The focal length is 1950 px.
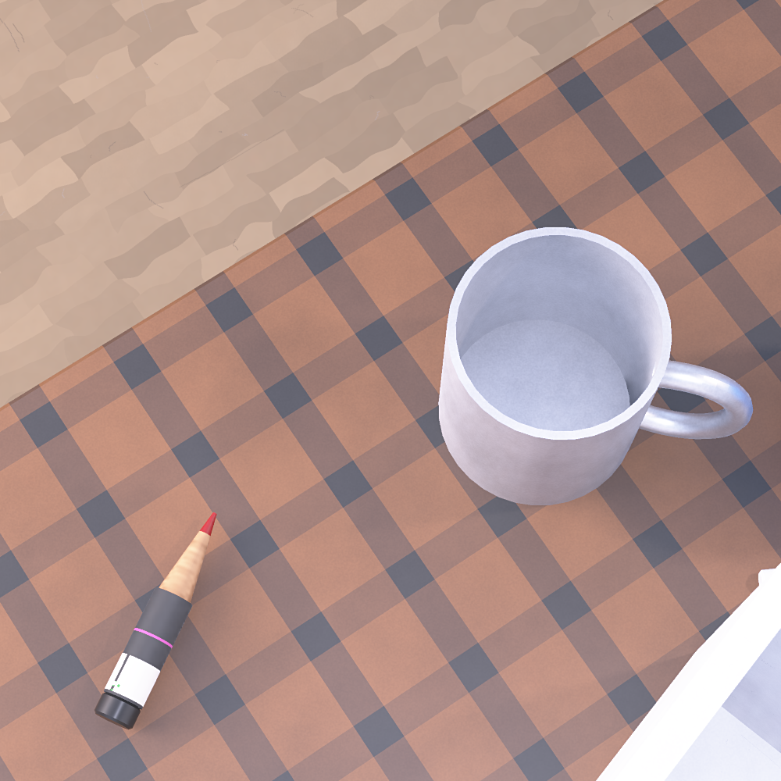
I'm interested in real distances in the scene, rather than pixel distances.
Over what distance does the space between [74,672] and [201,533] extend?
0.071 m

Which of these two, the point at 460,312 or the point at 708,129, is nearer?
the point at 460,312

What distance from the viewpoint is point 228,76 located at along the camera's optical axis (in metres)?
1.673

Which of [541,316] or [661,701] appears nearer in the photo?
[661,701]

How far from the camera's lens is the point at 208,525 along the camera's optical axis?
29.25 inches

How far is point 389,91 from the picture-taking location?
5.480ft

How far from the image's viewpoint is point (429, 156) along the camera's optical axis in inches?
31.45

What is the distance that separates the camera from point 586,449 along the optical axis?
0.682 m

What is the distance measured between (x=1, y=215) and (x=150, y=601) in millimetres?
960

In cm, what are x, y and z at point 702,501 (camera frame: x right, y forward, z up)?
(12.1, 75.7, -4.3)

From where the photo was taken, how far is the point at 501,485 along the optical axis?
73.9 centimetres

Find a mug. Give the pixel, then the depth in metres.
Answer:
(564,367), 0.768 metres

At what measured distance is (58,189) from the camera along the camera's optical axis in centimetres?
164.2

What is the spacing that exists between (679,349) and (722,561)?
87 millimetres

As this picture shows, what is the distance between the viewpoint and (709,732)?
28.67 inches

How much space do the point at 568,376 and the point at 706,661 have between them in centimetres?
21.7

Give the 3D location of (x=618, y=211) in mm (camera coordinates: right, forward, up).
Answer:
(92, 792, 73)

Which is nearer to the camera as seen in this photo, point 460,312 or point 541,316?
point 460,312
